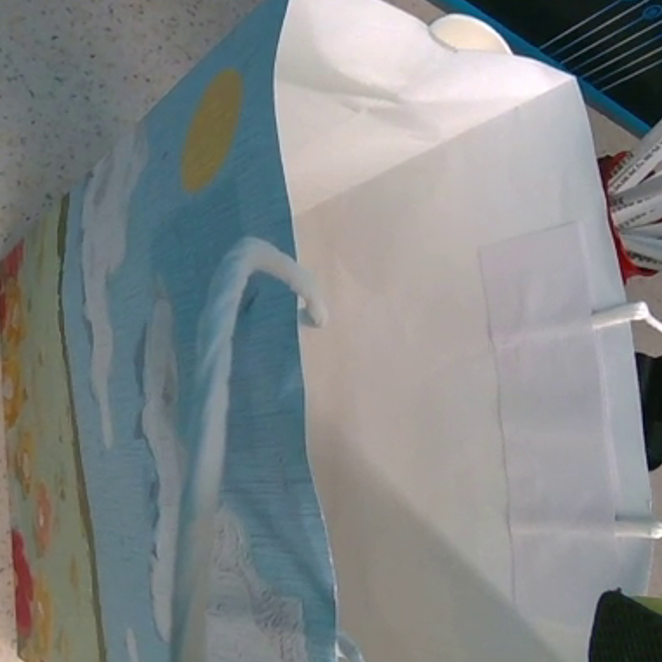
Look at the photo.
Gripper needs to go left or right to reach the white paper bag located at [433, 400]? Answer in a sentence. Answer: For alignment with the white paper bag located at [433, 400], the direction of travel is right.
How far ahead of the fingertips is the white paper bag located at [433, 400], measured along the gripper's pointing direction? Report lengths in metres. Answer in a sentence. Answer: Ignoring sideways offset, the white paper bag located at [433, 400] is ahead of the fingertips along the approach axis by 0.168m.
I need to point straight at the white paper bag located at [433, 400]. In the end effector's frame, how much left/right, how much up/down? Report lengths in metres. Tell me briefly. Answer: Move the gripper 0.065m right and 0.056m down.
